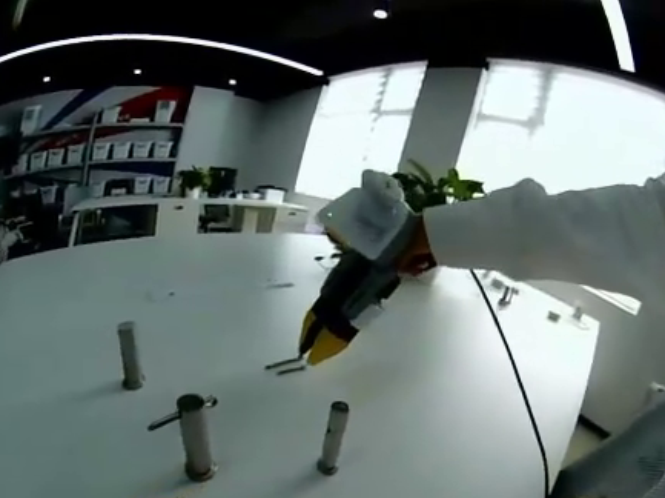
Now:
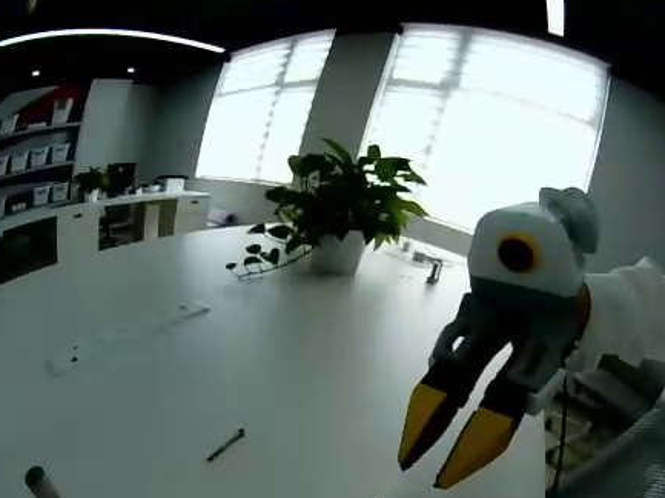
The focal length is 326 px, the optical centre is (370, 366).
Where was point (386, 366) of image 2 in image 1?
[437, 348]
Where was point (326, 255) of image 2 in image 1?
hidden
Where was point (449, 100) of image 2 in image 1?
[534, 136]
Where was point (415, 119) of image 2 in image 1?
[503, 152]
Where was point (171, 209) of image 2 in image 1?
[269, 217]
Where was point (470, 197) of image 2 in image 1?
hidden
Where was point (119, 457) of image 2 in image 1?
[192, 357]
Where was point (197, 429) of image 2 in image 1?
[262, 353]
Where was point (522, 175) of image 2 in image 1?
hidden
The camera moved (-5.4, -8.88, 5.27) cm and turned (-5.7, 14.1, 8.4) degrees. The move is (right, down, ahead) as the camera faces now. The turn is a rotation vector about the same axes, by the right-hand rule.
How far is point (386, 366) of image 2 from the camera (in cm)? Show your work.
Match in image 1: (437, 348)
Lens distortion: small
Without the rotation = (437, 348) rotated by (5.7, -14.1, -8.4) degrees = (351, 312)
Shift in y = 312 − 366 = -54 px
Pixels from centre = 312 − 366 = -54 px
Depth = (focal length × move down − pixels from centre × move ahead) / shift = (326 × (-8.88) − (-54) × 5.27) / (-54) = (-2894.88 − (-284.58)) / (-54) = -2610.3 / (-54) = 48.3 cm
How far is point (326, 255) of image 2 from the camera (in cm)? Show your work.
Match in image 1: hidden, so can't triangulate
Depth by eye ≈ 79.3 cm
